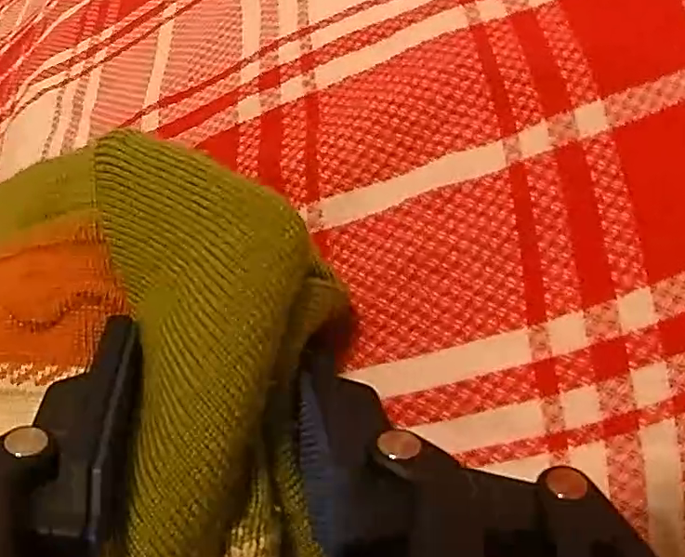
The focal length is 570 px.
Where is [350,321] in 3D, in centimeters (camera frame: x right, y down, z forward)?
(0.2, 0.9, 11.7)

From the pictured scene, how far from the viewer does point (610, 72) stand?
111 mm

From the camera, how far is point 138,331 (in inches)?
3.93

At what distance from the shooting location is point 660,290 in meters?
0.094

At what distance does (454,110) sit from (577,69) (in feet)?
0.101

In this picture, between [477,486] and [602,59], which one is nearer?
[477,486]

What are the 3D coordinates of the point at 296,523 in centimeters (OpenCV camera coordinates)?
(-0.6, 4.2, 9.2)

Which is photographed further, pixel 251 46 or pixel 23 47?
pixel 23 47

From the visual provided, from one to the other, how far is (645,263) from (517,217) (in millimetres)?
28

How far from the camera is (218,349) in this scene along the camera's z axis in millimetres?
92

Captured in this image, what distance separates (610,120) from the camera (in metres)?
0.108

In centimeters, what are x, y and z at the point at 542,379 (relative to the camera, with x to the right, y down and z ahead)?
(3.7, 1.9, 9.8)

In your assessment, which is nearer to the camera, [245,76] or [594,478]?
[594,478]

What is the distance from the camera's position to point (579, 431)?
3.65 inches

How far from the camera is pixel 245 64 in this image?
156mm

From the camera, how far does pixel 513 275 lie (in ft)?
0.351

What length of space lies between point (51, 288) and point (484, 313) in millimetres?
94

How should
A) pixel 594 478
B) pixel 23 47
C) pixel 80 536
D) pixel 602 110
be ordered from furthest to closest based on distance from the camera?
1. pixel 23 47
2. pixel 602 110
3. pixel 594 478
4. pixel 80 536

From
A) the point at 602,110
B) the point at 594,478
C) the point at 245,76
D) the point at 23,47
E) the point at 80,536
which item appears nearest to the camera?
the point at 80,536

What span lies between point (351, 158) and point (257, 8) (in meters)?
0.072

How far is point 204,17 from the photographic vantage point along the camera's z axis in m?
0.176

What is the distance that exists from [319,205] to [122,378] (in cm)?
6.0

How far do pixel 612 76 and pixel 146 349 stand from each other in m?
0.110
